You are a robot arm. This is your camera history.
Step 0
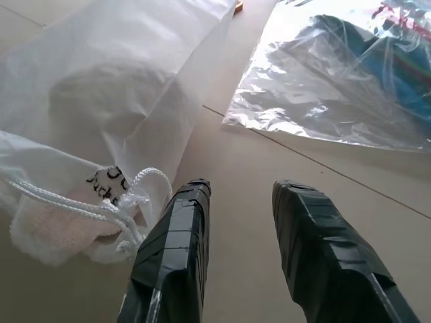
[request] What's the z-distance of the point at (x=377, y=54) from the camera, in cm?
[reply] 24.5
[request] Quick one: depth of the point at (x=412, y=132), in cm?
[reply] 22.2
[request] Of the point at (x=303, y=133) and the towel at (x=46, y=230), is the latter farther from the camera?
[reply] No
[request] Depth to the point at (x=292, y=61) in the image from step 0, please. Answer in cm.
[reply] 27.3
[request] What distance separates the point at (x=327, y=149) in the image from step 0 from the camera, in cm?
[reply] 22.1
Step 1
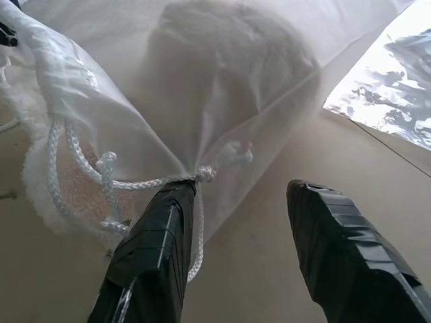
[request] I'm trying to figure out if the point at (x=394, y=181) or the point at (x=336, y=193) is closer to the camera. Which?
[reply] point at (x=336, y=193)
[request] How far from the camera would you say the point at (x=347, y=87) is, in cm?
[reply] 21.1
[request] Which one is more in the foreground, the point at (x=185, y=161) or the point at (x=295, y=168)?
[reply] point at (x=185, y=161)
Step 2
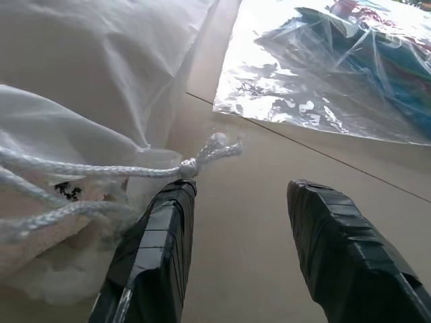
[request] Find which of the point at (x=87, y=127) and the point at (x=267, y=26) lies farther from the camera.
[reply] point at (x=267, y=26)
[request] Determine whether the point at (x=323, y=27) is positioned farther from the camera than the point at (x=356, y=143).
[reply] Yes
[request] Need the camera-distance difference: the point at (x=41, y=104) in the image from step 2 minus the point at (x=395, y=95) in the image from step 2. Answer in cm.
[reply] -15.8
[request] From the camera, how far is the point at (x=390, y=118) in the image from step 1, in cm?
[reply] 20.0
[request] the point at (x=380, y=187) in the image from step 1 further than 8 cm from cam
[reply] Yes
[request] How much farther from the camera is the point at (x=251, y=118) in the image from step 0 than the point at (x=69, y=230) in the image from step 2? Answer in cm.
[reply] 15.1
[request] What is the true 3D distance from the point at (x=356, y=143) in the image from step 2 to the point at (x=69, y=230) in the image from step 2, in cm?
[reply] 19.0
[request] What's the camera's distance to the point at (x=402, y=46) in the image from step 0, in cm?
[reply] 23.1
